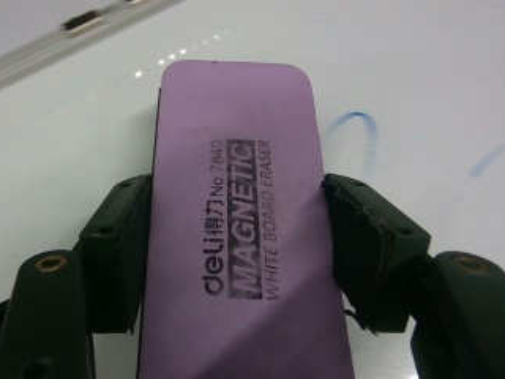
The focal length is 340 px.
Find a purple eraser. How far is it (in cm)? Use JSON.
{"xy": [243, 316], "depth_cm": 7.6}
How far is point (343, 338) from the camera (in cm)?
7.6
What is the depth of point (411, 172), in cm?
13.3
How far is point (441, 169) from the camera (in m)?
0.133
